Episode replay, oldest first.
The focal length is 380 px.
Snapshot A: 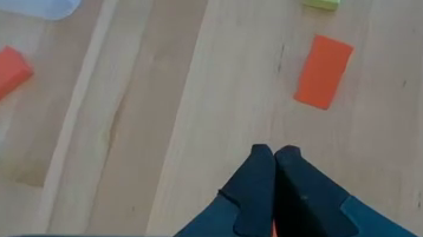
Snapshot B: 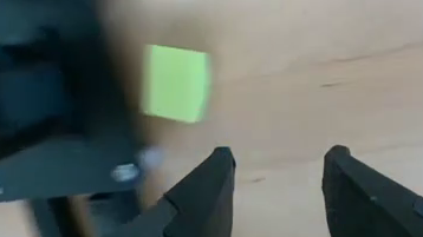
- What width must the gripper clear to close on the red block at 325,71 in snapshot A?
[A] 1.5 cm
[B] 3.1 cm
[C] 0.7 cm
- B
